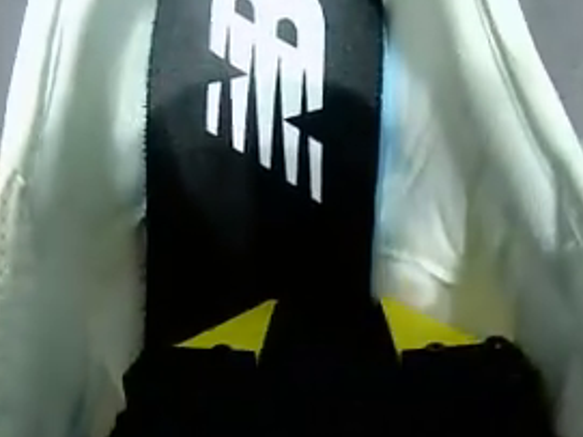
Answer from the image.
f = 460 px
Distance between pixel (411, 326) and pixel (128, 80) please
Answer in centimetres. No need to be exact.
9

In terms of distance to the camera, which is greater: pixel (54, 52) or pixel (128, 80)?
pixel (128, 80)

For my depth test, please say which of pixel (78, 153) and pixel (224, 160) is the farther object.
pixel (224, 160)

What is the direct line distance between pixel (78, 153) and pixel (54, 52)? Answer in centimetres. No need to be exact.
2

Could you estimate how far pixel (411, 326) is from the camera? Answer in centimetres. No need to be exact.
10

the depth at pixel (231, 78)? Answer in centimetres. No need to be exact.
10

Give the depth of pixel (97, 9) relative to the camera. Answer in centimetres. No need to be exact.
7

How far off is pixel (231, 78) from pixel (224, 160)? Answer in centimetres. No need to be exact.
2

